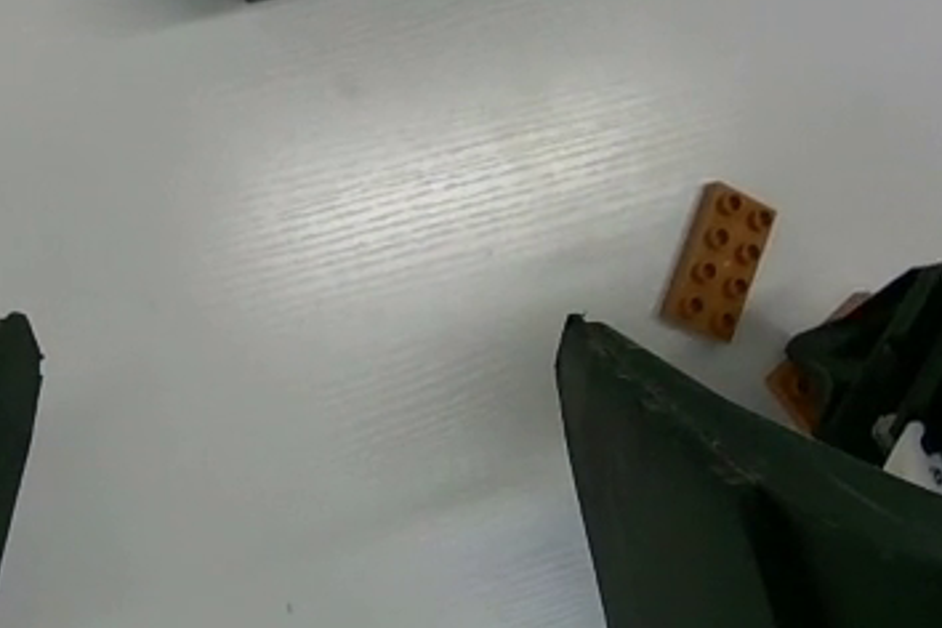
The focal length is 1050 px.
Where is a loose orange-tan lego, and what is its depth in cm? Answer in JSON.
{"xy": [722, 262], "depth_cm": 44.8}
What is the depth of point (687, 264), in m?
0.45
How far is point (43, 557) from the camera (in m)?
0.39
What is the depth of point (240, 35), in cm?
41.8
